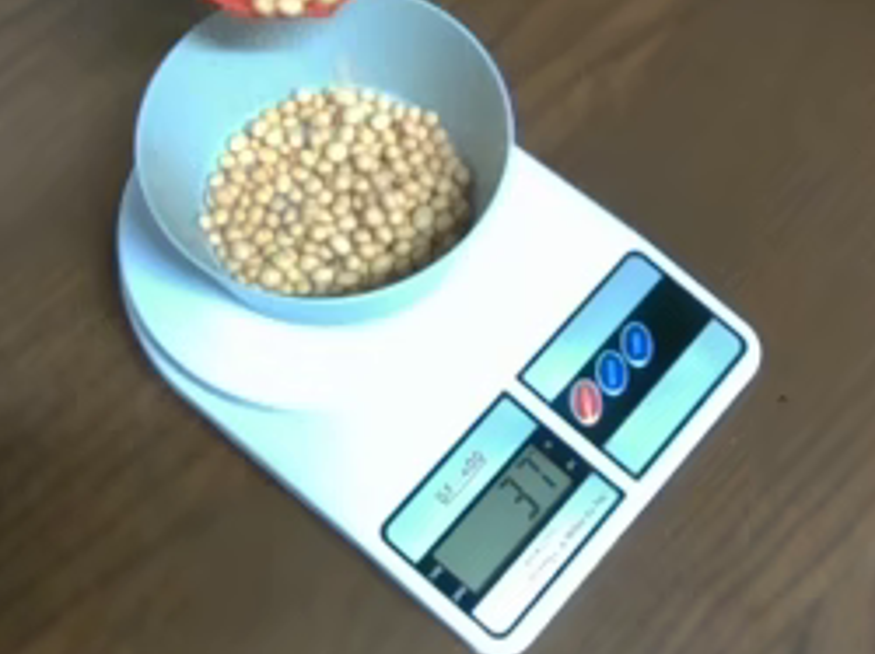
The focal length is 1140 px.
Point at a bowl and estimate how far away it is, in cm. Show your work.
Pixel: (393, 47)
Edges: (143, 191), (512, 129)
Size in pixels = √((512 - 143)² + (191 - 129)²) = 374 px
Actual size ≈ 12.1 cm
Distance from the camera = focal length · actual size / size in pixels = 1140 · 12.1 / 374 = 36.9 cm
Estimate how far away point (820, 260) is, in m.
0.439
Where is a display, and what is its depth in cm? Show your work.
Pixel: (526, 494)
Edges: (456, 572), (553, 462)
Size in pixels = √((553 - 456)² + (572 - 462)²) = 147 px
Actual size ≈ 5.1 cm
Distance from the camera = focal length · actual size / size in pixels = 1140 · 5.1 / 147 = 39.6 cm
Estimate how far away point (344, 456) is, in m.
0.393
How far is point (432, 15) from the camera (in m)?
0.376
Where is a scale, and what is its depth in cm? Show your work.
Pixel: (477, 424)
Edges: (275, 478), (544, 165)
Size in pixels = √((544 - 275)² + (478 - 165)²) = 413 px
Actual size ≈ 15.5 cm
Distance from the camera = focal length · actual size / size in pixels = 1140 · 15.5 / 413 = 42.8 cm
